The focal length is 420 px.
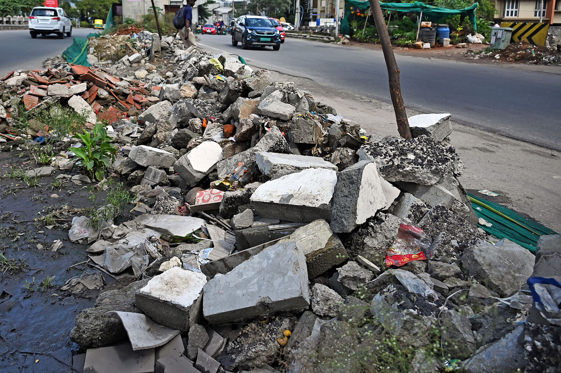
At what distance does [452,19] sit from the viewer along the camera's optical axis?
2077 cm

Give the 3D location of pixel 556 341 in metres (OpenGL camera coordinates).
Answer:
(1.13, -0.64, -1.72)

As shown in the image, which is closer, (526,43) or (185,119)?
(185,119)

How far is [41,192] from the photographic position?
5191mm

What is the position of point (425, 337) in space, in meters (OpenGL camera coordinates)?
(0.76, -0.79, -2.19)

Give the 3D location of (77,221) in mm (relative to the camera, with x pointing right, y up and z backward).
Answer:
(-2072, -358, -4270)

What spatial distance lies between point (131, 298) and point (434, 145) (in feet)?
9.31

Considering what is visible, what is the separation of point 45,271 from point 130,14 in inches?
869

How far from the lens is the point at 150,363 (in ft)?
8.23

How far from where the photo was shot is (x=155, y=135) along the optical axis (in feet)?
20.8

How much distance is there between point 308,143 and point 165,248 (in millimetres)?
1842

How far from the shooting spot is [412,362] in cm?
206

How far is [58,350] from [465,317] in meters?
2.51

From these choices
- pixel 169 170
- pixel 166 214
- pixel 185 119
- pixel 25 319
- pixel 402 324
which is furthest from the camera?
pixel 185 119

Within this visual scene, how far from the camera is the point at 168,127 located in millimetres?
6570

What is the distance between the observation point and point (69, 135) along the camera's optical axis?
692 centimetres

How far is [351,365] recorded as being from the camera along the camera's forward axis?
2115 mm

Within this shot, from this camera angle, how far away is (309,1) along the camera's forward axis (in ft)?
173

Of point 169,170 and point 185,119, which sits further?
point 185,119

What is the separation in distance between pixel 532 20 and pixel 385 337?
109ft

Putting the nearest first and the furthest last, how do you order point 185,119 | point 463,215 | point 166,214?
point 463,215
point 166,214
point 185,119

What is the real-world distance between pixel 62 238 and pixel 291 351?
2825mm

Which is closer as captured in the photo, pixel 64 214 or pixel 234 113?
pixel 64 214
